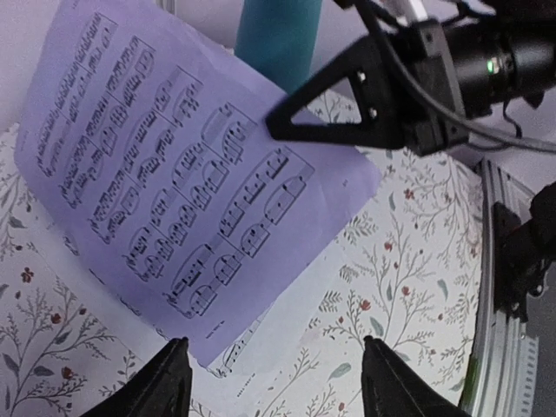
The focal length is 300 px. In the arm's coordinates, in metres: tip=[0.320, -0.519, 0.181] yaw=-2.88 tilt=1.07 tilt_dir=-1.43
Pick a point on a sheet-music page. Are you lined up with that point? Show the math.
Sheet-music page: pixel (195, 215)
Going straight down, the gripper lands at: (235, 372)
Offset right in the image ≈ -0.041 m
Offset up in the image ≈ 0.099 m
Image right, in the arm's axes = (cos(yaw), sin(yaw)) = (cos(-2.88), sin(-2.88)) = (-0.966, -0.259)
Image up, in the arm's axes = (-sin(yaw), cos(yaw)) = (0.259, -0.966)
Move = offset right × image right + offset up × image up = -0.041 × (-0.966, -0.259) + 0.099 × (0.259, -0.966) = (0.065, -0.085) m
New position = tip + move = (0.320, -0.519) + (0.065, -0.085) = (0.385, -0.604) m
Distance to move = √(0.065² + (-0.085)²) = 0.107 m
Lined up (within 0.02 m)? 0.107 ≥ 0.02, so no
